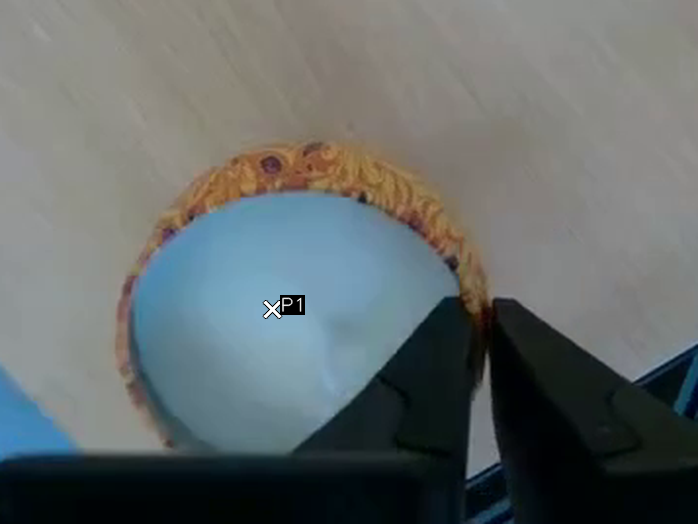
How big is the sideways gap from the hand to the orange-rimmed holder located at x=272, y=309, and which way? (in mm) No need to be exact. 40 millimetres left, roughly.
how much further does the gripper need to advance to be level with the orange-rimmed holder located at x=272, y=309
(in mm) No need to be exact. 13 millimetres along the approach axis.
